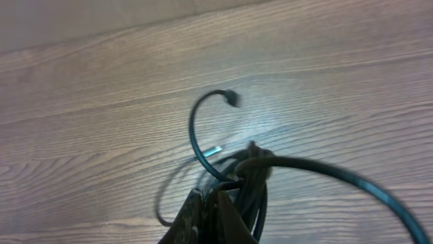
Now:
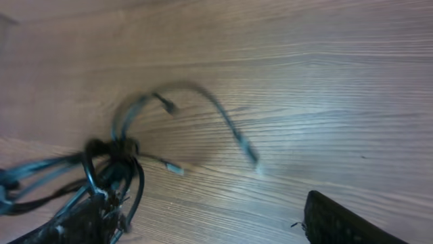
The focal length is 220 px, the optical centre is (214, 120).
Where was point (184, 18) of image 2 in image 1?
[109, 54]
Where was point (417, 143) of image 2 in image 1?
[356, 142]
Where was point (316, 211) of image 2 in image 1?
on the gripper
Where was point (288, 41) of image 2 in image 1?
[225, 65]
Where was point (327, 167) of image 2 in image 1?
[290, 183]
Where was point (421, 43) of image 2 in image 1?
[335, 56]
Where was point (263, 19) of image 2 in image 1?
[196, 47]
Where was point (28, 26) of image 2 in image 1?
out of view
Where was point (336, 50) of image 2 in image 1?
[271, 69]
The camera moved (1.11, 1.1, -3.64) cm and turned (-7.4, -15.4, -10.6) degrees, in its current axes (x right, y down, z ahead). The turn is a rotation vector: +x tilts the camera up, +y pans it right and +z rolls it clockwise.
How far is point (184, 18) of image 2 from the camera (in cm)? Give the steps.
Match in image 1: (109, 54)
Lens distortion: small
Without the rotation = (109, 54) rotated by (7.4, 15.4, 10.6) degrees = (187, 16)
Parallax in x = 187 − 184 = 3 px, too small to triangulate
Depth by eye ≈ 50.3 cm
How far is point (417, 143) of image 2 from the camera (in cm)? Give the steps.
Match in image 1: (356, 142)
Lens distortion: small
Without the rotation = (356, 142) rotated by (7.4, 15.4, 10.6) degrees = (451, 154)
Parallax in x = 451 − 417 = 34 px
Pixels from centre = 451 − 214 = 237 px
Depth = (focal length × move right − pixels from centre × move ahead) ÷ parallax = (220 × 1.11 − 237 × (-3.64)) ÷ 34 = (244.2 − (-862.68)) ÷ 34 = 1106.88 ÷ 34 = 32.6 cm
